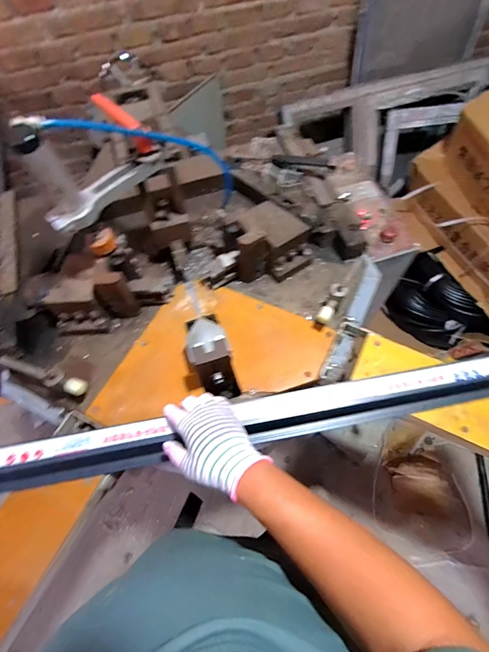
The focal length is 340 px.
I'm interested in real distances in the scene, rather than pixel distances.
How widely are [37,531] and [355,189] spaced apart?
989mm

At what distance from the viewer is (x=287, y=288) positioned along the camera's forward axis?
27.88 inches

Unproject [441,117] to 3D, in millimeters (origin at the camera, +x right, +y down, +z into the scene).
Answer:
(833, -881, 1437)

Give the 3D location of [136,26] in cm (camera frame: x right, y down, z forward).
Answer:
(-38.2, -106.5, 120.5)

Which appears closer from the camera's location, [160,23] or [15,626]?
[15,626]

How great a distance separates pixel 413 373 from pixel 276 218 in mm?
374

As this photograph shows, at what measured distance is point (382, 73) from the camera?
1.524m

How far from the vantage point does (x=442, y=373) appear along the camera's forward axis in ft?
1.800

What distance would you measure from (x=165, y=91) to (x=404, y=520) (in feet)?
6.387

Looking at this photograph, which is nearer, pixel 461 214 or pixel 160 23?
pixel 160 23

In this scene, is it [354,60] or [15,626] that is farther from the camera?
[354,60]

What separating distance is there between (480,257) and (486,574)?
3.881 feet

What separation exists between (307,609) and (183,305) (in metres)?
0.513

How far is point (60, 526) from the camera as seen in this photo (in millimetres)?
537

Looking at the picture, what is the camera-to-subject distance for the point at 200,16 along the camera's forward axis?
1.235 metres

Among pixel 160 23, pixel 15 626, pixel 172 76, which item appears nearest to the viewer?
pixel 15 626

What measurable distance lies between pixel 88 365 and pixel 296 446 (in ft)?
3.510

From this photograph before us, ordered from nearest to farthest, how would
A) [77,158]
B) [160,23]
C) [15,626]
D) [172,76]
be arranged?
[15,626], [160,23], [172,76], [77,158]

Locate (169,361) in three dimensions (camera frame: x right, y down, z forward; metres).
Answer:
(-0.142, 0.066, 0.643)

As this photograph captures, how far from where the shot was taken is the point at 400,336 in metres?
1.693

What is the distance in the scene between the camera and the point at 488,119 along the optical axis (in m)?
1.245

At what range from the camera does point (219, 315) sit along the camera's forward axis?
681mm

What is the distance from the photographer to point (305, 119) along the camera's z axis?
155.3cm
